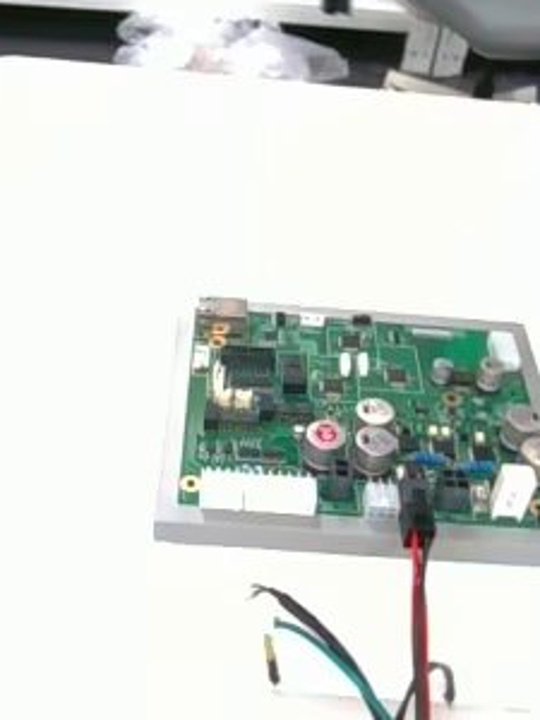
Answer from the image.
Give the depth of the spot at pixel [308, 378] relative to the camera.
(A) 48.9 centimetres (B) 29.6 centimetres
(A) 48.9 centimetres

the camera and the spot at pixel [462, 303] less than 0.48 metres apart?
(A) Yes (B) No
(B) No

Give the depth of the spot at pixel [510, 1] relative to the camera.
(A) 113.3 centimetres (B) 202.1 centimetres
(B) 202.1 centimetres

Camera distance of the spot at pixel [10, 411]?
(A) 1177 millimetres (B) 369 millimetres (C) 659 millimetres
(C) 659 millimetres

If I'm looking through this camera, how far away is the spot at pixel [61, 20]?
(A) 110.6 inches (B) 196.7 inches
(A) 110.6 inches

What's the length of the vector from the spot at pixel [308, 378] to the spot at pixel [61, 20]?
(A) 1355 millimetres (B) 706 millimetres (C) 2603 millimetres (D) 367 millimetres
(C) 2603 millimetres

